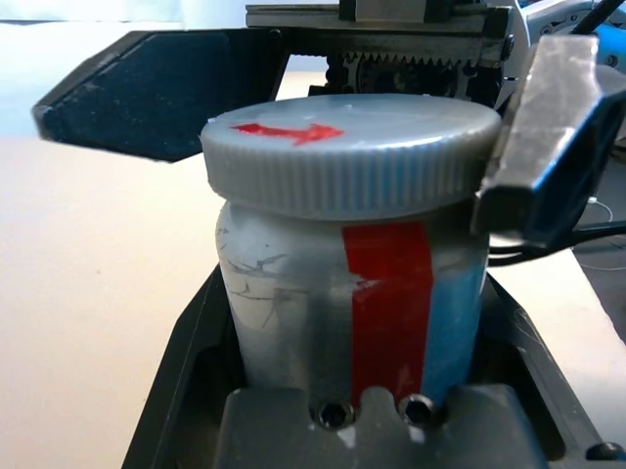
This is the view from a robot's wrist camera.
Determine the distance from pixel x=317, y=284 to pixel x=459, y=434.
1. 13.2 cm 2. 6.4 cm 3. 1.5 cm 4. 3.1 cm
4
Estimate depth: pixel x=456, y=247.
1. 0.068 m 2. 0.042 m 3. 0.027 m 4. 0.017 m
1
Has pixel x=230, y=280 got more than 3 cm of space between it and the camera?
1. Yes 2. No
1
